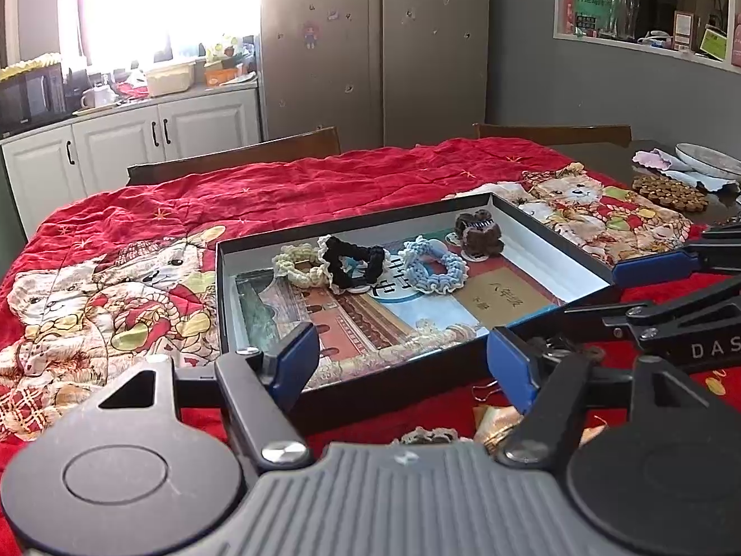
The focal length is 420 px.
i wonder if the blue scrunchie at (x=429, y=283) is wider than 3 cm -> Yep.
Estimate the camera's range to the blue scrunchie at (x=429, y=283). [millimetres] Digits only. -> 366
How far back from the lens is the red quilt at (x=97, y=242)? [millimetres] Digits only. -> 438
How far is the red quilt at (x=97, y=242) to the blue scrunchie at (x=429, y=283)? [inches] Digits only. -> 17.2
